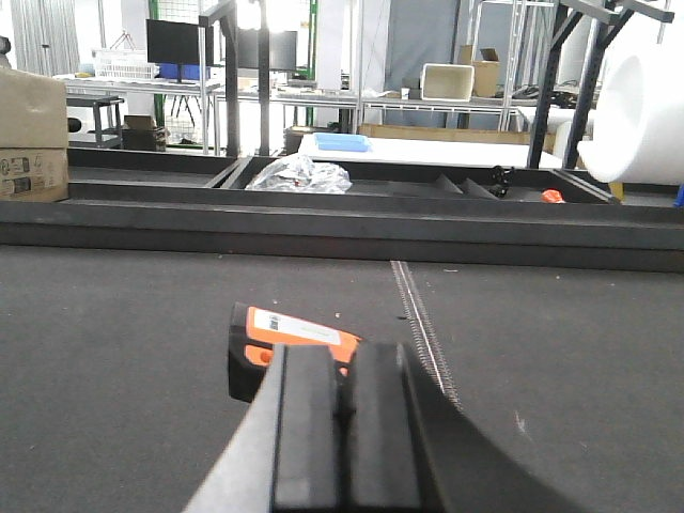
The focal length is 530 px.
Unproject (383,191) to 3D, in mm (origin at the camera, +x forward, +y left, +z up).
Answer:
(1750, -142, 161)

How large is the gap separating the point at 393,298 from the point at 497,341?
0.163m

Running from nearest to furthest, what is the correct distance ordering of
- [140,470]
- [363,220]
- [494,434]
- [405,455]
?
[405,455] < [140,470] < [494,434] < [363,220]

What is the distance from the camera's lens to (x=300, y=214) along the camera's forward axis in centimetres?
89.7

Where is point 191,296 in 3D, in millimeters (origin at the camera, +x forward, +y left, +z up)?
(754, 211, -80)

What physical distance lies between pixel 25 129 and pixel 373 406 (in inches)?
42.60

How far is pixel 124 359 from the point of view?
598mm

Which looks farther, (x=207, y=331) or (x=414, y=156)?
(x=414, y=156)

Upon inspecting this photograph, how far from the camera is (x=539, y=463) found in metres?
0.475

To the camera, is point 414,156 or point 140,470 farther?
point 414,156

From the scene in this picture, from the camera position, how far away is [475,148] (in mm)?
2499

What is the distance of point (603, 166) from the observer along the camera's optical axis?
1489 mm

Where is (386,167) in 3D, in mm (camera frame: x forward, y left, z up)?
(1946, -170, 270)

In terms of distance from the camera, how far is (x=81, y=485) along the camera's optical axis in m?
0.428

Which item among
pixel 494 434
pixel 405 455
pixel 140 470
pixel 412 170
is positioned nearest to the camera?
pixel 405 455

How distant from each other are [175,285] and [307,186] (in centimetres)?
84.1

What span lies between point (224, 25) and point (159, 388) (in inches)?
56.14

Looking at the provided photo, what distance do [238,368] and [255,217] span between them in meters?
0.620

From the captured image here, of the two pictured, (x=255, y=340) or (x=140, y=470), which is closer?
(x=255, y=340)

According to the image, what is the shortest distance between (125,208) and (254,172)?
0.986m

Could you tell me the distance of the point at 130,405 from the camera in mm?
525

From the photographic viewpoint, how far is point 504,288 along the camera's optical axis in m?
0.829

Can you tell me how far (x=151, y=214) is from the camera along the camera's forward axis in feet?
2.924
